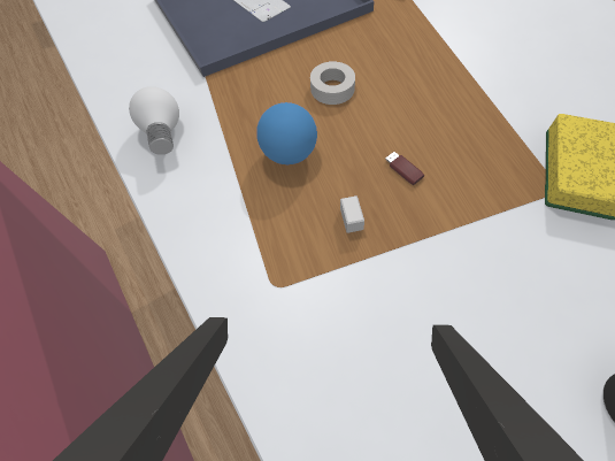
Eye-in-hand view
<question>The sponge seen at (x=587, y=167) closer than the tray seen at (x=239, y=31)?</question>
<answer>yes</answer>
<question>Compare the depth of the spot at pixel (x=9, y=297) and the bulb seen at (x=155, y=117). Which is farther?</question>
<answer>the spot at pixel (x=9, y=297)</answer>
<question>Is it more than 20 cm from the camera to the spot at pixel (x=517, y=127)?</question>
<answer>yes</answer>
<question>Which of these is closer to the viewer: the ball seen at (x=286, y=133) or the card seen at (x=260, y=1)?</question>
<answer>the ball</answer>
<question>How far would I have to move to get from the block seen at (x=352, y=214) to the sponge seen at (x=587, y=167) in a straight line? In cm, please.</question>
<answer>around 25.2 cm</answer>
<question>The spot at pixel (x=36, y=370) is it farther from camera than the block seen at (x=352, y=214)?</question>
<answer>yes</answer>
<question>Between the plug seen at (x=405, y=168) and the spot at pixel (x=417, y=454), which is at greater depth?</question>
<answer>the plug seen at (x=405, y=168)</answer>
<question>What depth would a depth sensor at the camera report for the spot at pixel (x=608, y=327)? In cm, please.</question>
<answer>around 35.5 cm</answer>
